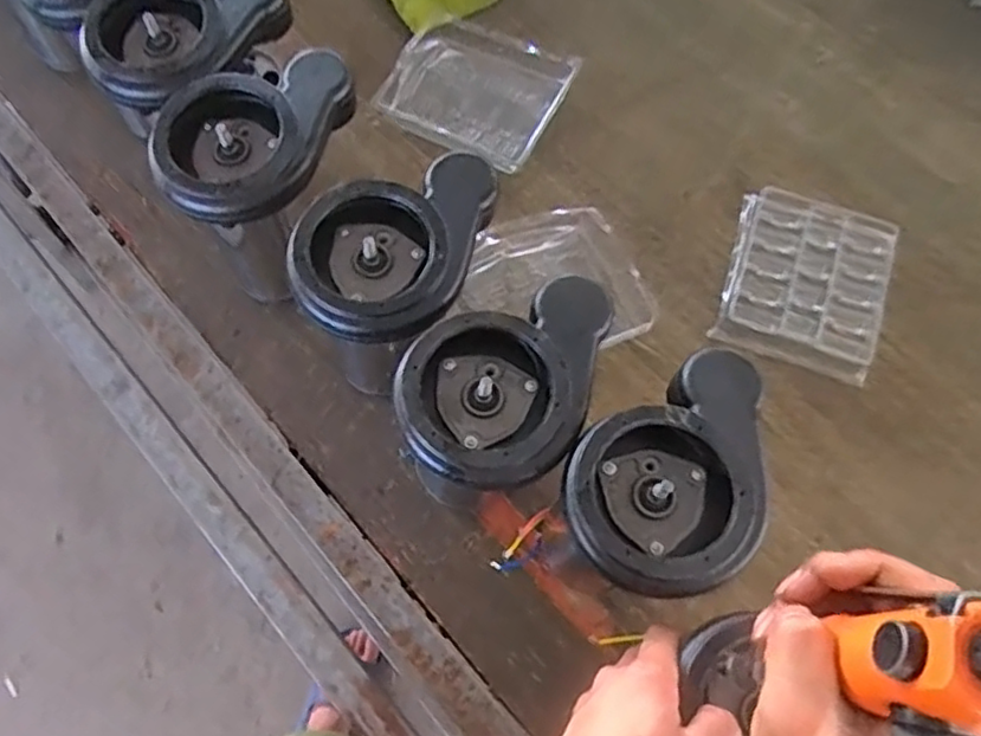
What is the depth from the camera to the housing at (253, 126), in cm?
55.5
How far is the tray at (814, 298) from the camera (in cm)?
68.3
